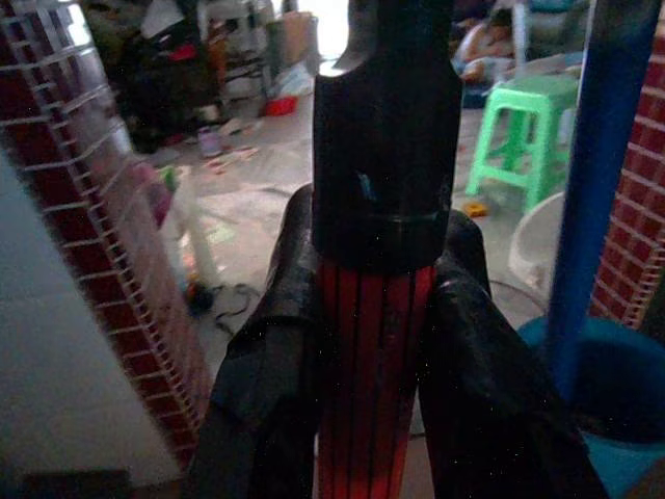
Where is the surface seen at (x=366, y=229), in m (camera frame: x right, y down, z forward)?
(0.005, -0.003, 0.063)

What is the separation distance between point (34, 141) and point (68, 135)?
0.033 m

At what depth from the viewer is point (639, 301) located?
85.6cm

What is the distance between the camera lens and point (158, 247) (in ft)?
2.324

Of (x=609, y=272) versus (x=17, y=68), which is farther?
(x=609, y=272)

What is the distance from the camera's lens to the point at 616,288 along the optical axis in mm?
898

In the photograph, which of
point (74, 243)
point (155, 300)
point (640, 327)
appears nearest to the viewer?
point (74, 243)

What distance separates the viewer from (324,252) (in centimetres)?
6.9

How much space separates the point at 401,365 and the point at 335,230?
2.9cm

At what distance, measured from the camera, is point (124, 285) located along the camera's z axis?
1.893 ft

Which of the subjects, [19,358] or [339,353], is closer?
[339,353]

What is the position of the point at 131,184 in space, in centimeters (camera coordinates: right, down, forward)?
(-30.5, -9.4, 63.5)

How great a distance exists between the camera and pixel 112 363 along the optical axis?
0.654 m

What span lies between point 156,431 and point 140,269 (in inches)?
13.13

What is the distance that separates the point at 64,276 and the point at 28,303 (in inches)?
2.92

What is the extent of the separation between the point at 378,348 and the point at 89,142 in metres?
0.559

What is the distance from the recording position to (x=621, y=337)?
0.784 meters

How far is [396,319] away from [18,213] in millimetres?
592

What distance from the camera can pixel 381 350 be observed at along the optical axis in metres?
0.071

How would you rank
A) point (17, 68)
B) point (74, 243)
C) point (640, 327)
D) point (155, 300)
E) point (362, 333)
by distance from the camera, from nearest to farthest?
point (362, 333) < point (17, 68) < point (74, 243) < point (155, 300) < point (640, 327)

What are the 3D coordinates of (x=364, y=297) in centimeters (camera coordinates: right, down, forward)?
(0.5, 0.8, 6.7)

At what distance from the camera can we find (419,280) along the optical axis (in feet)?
0.220
